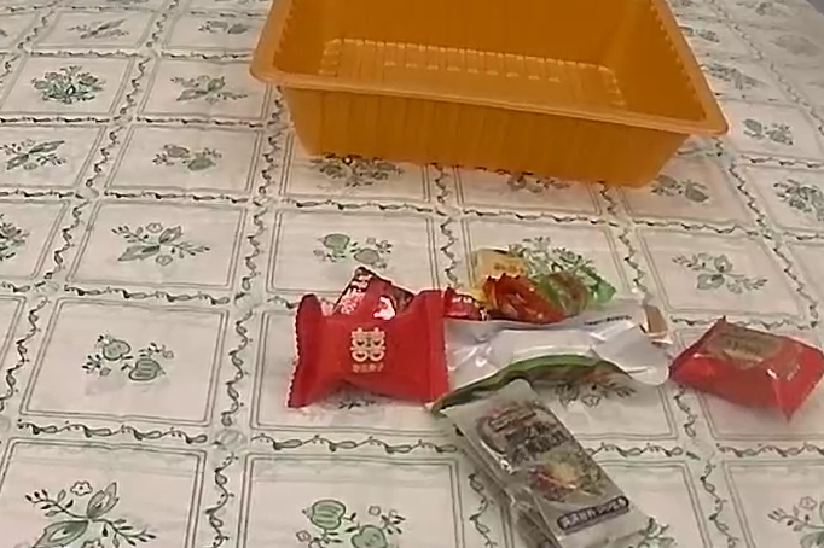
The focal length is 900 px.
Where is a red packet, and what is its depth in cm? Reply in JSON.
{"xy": [744, 365], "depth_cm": 37.9}
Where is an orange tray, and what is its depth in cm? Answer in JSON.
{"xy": [395, 59], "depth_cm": 62.5}
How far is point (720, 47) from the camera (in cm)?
71.0
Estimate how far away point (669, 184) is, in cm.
54.0
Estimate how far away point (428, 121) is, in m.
0.495
